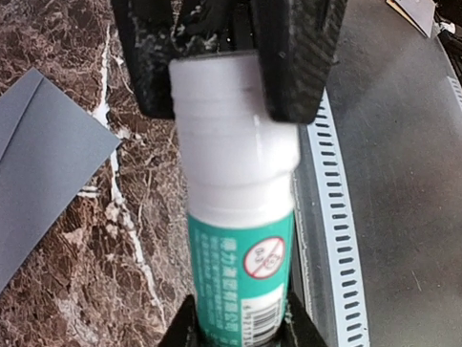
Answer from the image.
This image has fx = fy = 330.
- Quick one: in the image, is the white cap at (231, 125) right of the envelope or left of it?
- Right
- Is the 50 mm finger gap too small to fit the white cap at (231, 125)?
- No
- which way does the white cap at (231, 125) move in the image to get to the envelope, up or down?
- Down
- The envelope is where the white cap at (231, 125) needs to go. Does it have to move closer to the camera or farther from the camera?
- Farther
